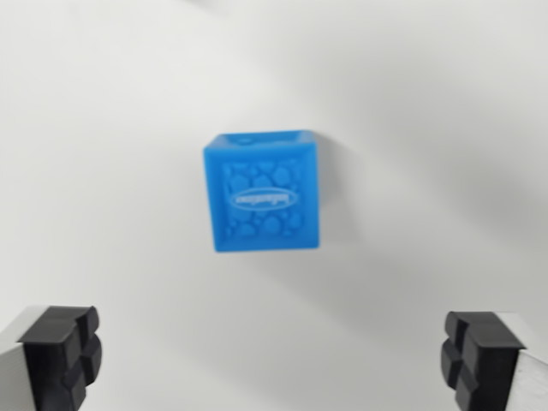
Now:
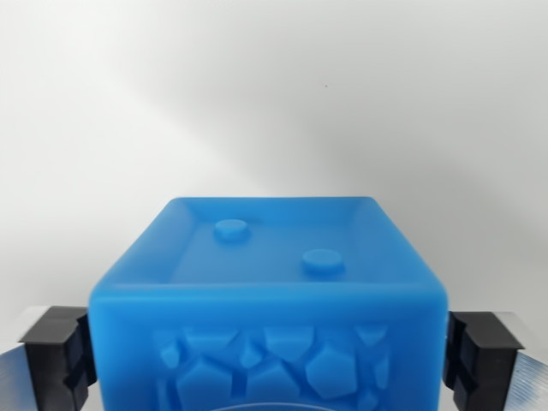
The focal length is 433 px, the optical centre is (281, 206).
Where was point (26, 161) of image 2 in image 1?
[155, 119]
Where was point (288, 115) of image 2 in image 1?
[268, 94]
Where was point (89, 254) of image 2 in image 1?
[182, 162]
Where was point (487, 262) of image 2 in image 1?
[362, 157]
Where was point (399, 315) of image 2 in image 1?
[302, 154]
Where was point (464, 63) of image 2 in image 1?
[340, 68]
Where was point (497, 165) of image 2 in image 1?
[360, 112]
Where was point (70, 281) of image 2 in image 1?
[174, 175]
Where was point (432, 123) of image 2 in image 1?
[330, 95]
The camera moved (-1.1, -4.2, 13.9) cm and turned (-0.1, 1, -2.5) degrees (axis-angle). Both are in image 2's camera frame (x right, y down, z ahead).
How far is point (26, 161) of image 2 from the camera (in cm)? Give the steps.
Same point in image 1: (155, 119)
Lens distortion: small
Corrected for the turn = (155, 119) rotated by (0.1, -1, 2.5) degrees = (151, 112)
Shift in x = 151 - 26 = 125 px
Pixels from centre = 151 - 281 = -130 px
Depth = (focal length × move right - pixels from centre × move ahead) / shift = (433 × (-1.1) - (-130) × 13.9) / 125 = (-476.3 - (-1807)) / 125 = 1330.7 / 125 = 10.6 cm
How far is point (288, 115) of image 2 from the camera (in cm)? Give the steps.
Same point in image 1: (268, 94)
Lens distortion: small
Corrected for the turn = (268, 94) rotated by (0.1, -1, 2.5) degrees = (265, 93)
Shift in x = 265 - 288 = -23 px
Pixels from centre = 265 - 281 = -16 px
Depth = (focal length × move right - pixels from centre × move ahead) / shift = (433 × (-1.1) - (-16) × 13.9) / (-23) = (-476.3 - (-222.4)) / (-23) = -253.9 / (-23) = 11.0 cm
